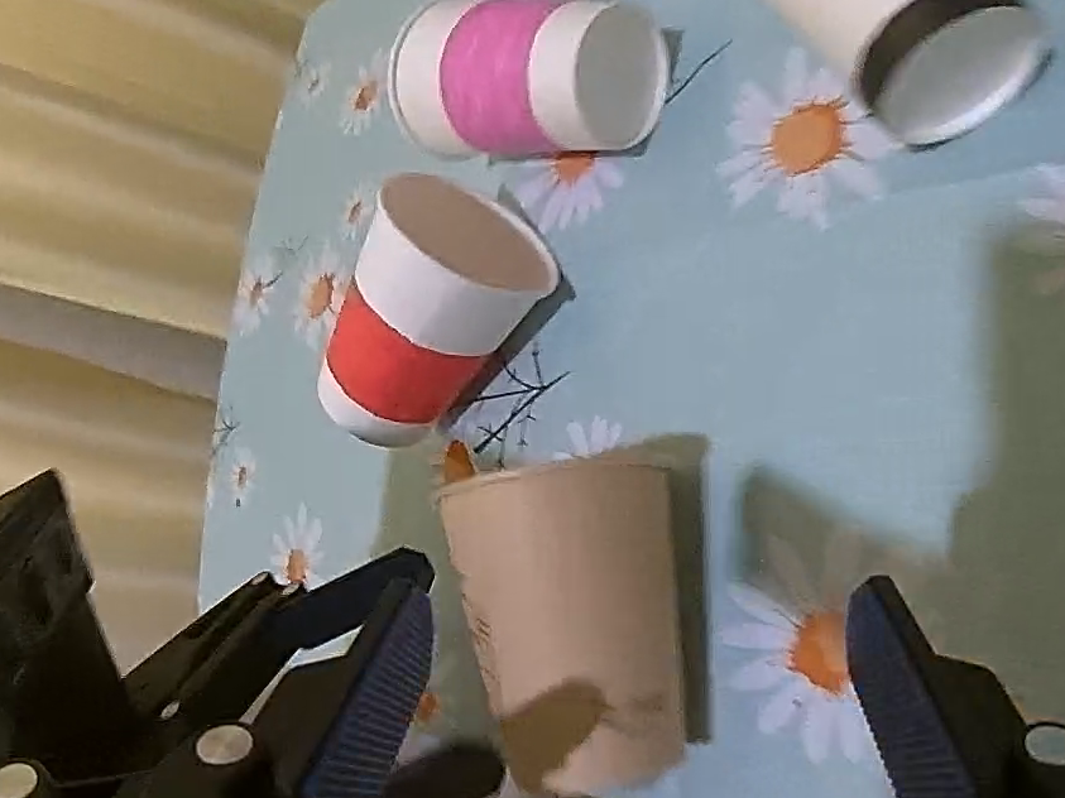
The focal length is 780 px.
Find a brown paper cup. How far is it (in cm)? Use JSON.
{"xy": [561, 552], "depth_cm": 19.3}
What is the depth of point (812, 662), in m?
0.20
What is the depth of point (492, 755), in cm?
15.7
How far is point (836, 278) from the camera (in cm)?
22.3
